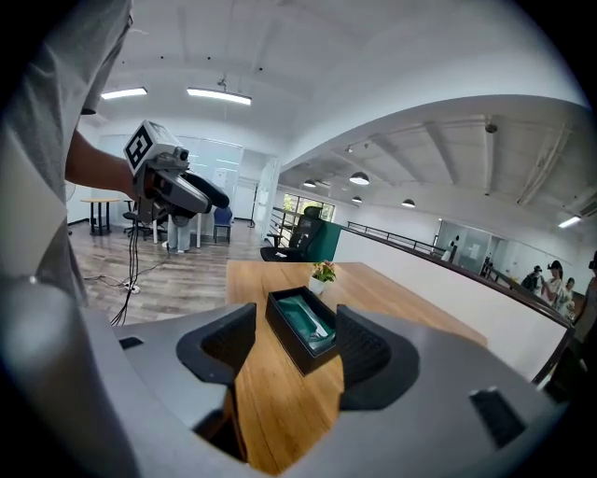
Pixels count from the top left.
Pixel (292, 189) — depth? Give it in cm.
approx. 595.7 cm
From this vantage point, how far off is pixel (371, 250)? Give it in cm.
approx. 105.9 cm
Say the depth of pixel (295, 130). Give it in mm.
approx. 3148 mm
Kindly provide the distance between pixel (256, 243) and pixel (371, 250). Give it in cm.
approx. 307.6 cm
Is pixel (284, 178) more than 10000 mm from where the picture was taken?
no
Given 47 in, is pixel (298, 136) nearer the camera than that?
no
